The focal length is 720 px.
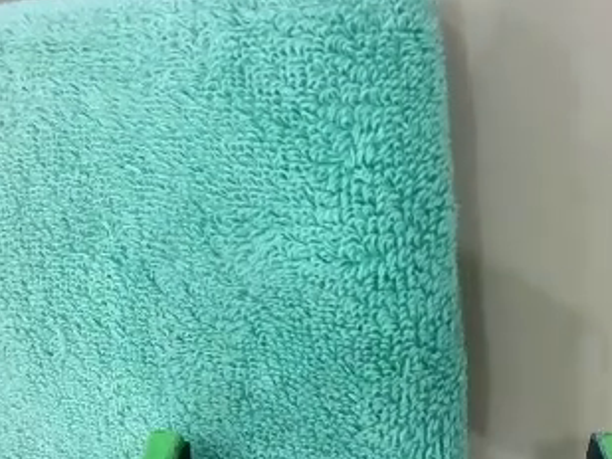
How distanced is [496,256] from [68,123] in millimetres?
91

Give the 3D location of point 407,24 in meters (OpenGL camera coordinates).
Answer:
(0.016, 0.034, -0.116)

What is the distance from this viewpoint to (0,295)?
159 mm

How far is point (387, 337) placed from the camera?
0.13m

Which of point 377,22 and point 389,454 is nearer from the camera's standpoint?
point 377,22

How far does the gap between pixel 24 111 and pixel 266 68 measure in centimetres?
5.8

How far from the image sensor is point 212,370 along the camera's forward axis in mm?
145

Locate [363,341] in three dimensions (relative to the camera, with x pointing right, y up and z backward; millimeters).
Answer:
(11, -21, -132)

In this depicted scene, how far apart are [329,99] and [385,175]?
0.02m

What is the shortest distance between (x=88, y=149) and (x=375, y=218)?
0.06 metres

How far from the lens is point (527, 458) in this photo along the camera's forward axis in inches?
5.91

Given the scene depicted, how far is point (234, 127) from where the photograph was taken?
0.424 feet

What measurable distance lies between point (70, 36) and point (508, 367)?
0.11 m

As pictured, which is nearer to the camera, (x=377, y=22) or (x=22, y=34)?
(x=377, y=22)

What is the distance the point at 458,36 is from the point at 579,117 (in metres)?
0.03

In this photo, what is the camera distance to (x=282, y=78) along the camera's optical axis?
123 mm

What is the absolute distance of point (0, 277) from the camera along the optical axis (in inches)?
6.23

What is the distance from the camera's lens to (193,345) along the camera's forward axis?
0.14 metres

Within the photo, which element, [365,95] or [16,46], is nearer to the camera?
[365,95]

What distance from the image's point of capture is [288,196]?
0.13m

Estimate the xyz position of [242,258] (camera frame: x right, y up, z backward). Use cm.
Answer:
(-1.2, -0.5, -13.6)
